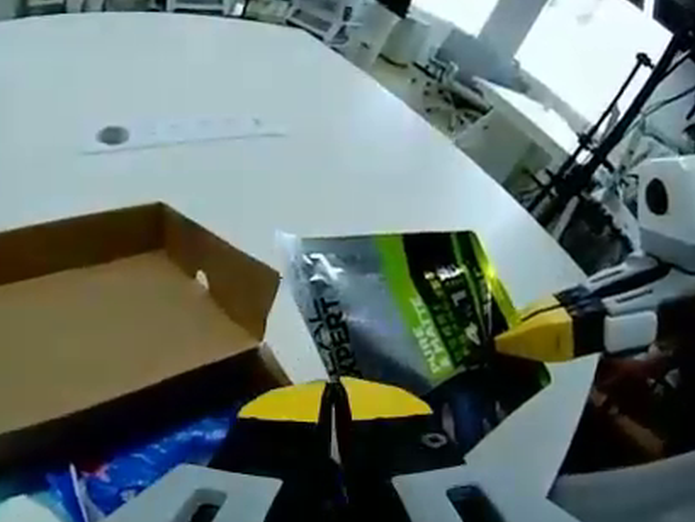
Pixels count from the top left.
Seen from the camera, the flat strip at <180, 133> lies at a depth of 0.400 m.
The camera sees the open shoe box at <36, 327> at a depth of 0.152 m.
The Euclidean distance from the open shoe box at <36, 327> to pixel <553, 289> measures 0.653 m.
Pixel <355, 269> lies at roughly 0.157 m from the camera.
